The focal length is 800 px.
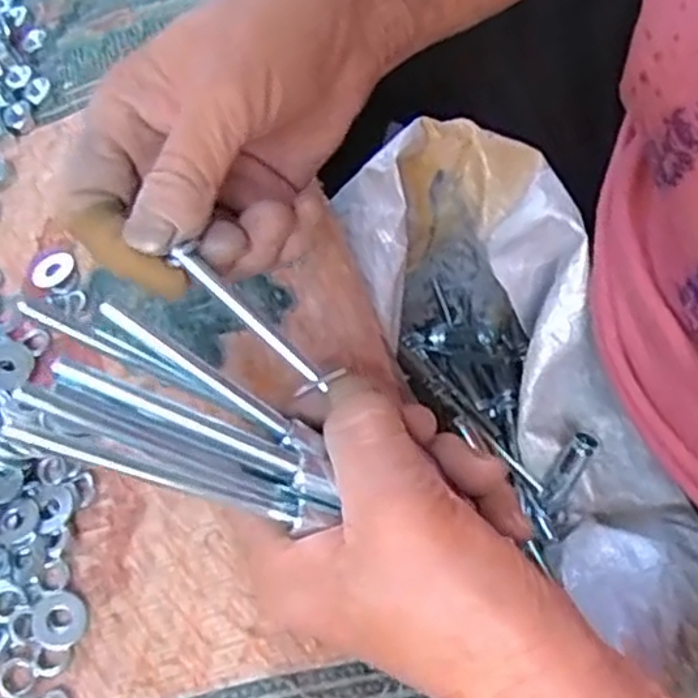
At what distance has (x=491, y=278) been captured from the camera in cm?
50.4

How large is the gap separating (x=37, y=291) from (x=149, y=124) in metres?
0.107

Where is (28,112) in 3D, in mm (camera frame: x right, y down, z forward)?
(-151, -110, 372)

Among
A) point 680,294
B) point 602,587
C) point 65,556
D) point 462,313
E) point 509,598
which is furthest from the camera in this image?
point 462,313

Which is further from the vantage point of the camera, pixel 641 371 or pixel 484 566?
pixel 641 371

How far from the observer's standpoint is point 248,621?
0.250 m

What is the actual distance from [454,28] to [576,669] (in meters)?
0.234

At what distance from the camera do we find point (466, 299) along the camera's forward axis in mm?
553

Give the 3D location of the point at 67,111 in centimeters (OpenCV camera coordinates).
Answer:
(-13.3, -11.1, 37.4)

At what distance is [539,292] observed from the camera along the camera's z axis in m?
0.444

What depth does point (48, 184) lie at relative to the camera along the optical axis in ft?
1.172

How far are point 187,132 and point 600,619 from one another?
9.92 inches

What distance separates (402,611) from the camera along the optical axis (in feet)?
0.676

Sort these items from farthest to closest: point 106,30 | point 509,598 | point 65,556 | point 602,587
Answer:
point 106,30
point 602,587
point 65,556
point 509,598

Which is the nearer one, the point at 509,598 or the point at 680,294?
the point at 509,598

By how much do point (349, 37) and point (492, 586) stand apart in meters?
0.180

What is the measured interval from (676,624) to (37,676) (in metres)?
0.250

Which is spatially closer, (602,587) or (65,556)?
(65,556)

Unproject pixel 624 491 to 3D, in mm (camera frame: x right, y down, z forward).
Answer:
(142, 75, 420)

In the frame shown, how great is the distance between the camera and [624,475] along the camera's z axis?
0.424 m

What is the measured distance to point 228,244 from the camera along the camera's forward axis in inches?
10.17

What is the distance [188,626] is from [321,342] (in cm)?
12.2

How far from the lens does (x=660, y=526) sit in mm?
385
